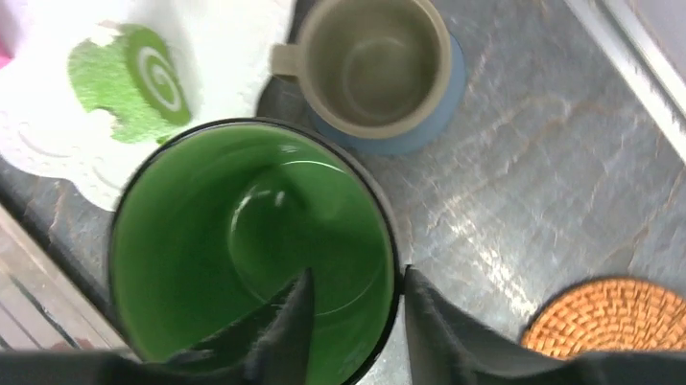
Q: With only leftward moves allowed in the camera's view, which of the green roll pastry or the olive mug should be moved to close the gap between them?
A: the olive mug
Q: If the aim is to nudge the olive mug so it ends up further from the green roll pastry, should the gripper contact the olive mug on its right or left side from the camera's perspective?
A: left
